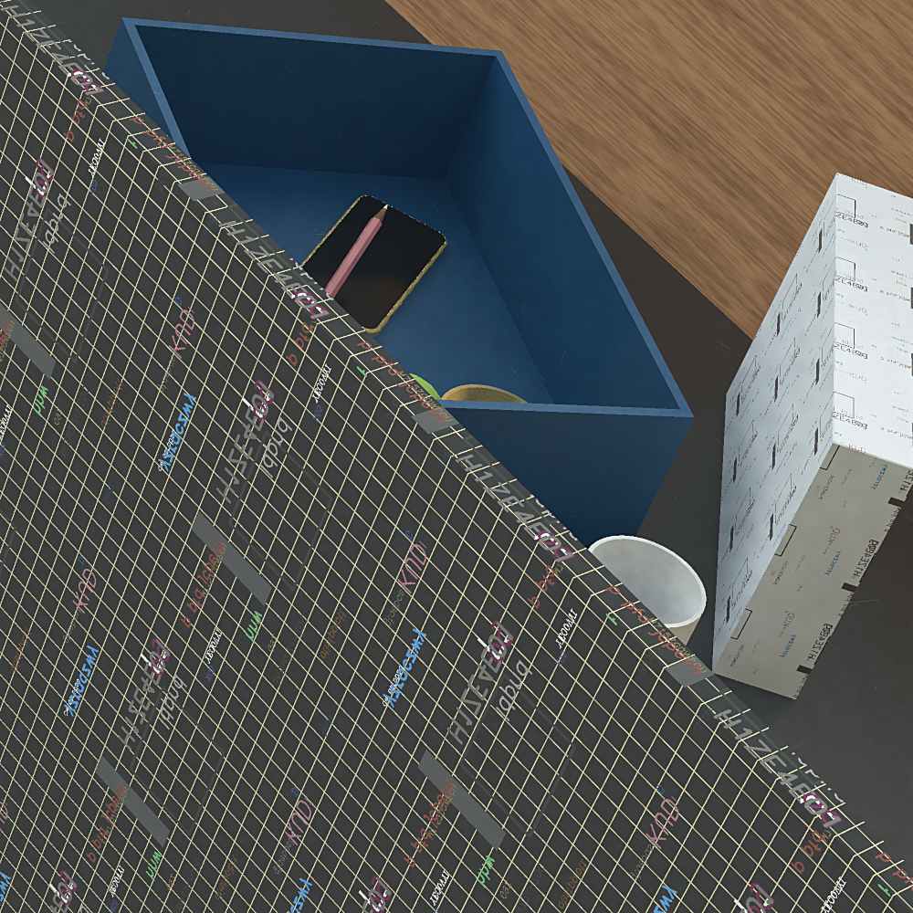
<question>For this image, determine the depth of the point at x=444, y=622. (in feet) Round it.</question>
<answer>6 ft, roughly.</answer>
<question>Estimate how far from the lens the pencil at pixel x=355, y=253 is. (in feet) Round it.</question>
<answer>Maybe 9 ft.</answer>
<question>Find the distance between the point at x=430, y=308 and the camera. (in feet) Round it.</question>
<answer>Approximately 9 ft.</answer>
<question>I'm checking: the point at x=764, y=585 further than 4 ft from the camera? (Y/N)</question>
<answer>Y</answer>
